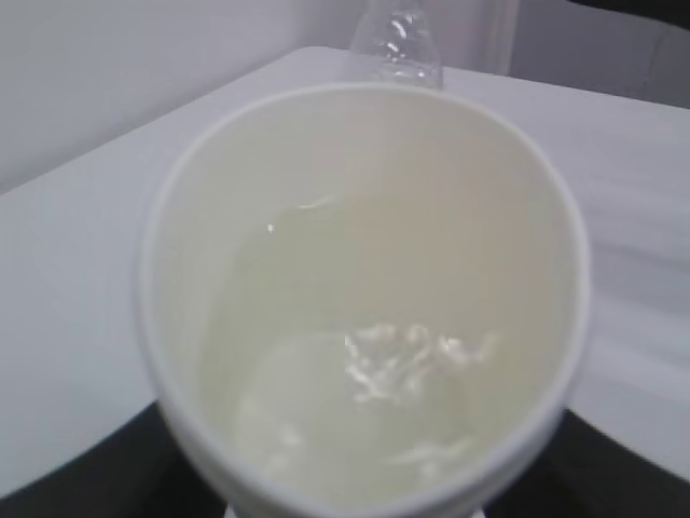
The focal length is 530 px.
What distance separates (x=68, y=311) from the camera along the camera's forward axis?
310 millimetres

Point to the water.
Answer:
[367, 378]

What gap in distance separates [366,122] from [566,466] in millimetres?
68

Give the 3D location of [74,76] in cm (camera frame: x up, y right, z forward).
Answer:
(13.8, -22.6, 44.7)

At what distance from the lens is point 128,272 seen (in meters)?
0.337

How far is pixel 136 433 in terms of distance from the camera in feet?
0.269

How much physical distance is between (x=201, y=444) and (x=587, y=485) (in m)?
0.055

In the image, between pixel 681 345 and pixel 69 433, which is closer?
pixel 69 433

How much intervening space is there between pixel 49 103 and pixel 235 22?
236mm

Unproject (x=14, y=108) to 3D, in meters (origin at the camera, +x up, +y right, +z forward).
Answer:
(0.102, -0.255, 0.413)

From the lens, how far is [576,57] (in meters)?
1.461

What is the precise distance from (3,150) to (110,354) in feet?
0.773

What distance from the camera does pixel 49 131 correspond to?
1.461 feet

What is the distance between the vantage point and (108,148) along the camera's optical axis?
0.471 m

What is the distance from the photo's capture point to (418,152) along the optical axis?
0.355 feet

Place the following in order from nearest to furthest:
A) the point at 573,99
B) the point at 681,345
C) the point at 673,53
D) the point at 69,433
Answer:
the point at 69,433, the point at 681,345, the point at 573,99, the point at 673,53

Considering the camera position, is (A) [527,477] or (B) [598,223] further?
(B) [598,223]

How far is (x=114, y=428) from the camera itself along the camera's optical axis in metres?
0.247
